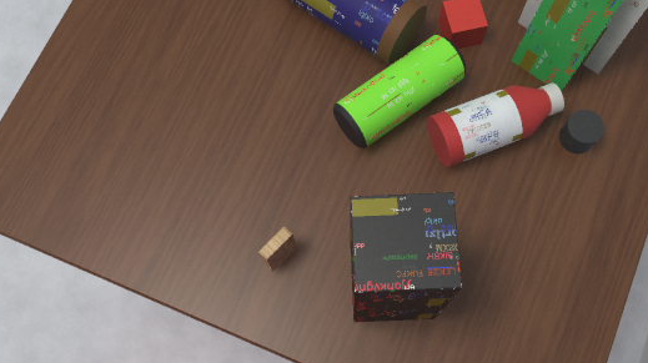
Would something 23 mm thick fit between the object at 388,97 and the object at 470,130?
no

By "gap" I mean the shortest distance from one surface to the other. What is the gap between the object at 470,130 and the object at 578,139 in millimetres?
about 10 mm

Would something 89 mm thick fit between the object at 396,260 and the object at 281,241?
no

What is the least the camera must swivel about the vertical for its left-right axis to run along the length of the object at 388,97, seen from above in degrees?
about 36 degrees

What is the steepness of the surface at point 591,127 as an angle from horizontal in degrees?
about 0 degrees

